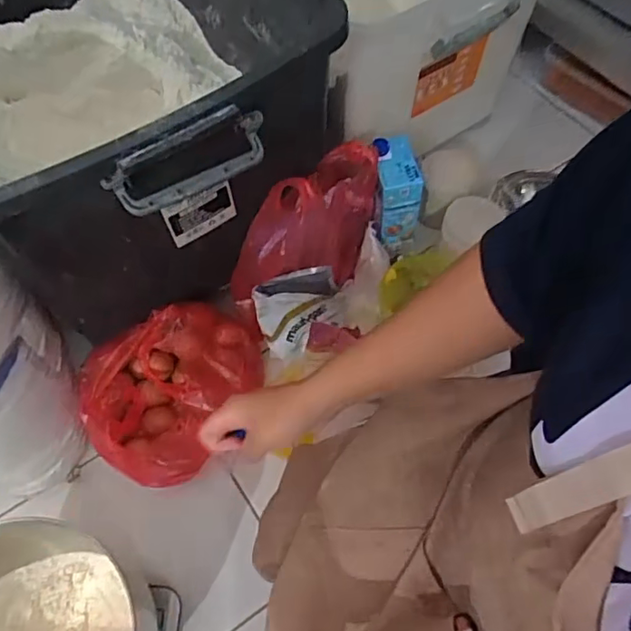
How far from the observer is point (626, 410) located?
0.858ft

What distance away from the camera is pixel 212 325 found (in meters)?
0.810

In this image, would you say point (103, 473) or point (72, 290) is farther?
point (103, 473)

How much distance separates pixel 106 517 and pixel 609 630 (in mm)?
675

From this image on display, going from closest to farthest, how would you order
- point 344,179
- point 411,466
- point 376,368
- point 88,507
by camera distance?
point 376,368
point 411,466
point 88,507
point 344,179

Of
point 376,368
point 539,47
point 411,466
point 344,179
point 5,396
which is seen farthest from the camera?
point 539,47

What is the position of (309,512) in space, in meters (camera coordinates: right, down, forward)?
(-0.006, 0.205, 0.586)

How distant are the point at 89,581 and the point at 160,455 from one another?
6.49 inches

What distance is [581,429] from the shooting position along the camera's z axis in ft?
0.907

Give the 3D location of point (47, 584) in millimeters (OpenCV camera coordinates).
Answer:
(-302, 303, 637)

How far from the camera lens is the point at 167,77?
2.923 feet

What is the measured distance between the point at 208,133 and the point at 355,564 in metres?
0.457

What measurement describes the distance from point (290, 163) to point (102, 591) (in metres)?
0.555

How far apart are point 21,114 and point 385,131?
56.1 cm

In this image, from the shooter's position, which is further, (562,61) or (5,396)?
(562,61)

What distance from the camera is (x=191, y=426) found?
0.737 m

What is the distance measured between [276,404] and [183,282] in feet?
1.244

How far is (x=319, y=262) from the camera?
36.44 inches

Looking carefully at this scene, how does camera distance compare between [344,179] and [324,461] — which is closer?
[324,461]

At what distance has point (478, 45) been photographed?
856 mm

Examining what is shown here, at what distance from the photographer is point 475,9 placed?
76.4 cm

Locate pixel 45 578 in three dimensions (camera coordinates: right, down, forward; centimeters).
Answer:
(-30.9, 30.2, 64.7)

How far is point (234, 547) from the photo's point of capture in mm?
734
